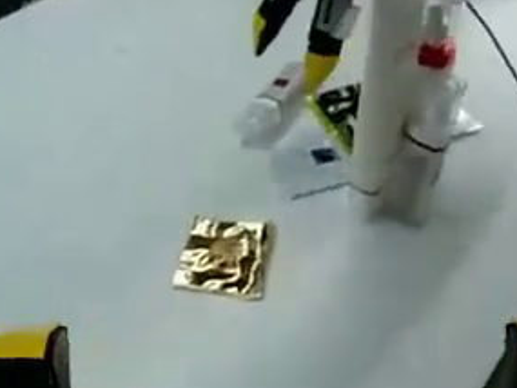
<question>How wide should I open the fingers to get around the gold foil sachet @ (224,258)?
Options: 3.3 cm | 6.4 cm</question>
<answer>6.4 cm</answer>
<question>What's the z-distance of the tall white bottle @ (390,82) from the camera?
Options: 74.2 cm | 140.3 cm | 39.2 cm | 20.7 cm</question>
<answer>20.7 cm</answer>
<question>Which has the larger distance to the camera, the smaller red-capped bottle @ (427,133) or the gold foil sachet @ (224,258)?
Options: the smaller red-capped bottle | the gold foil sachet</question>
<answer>the gold foil sachet</answer>
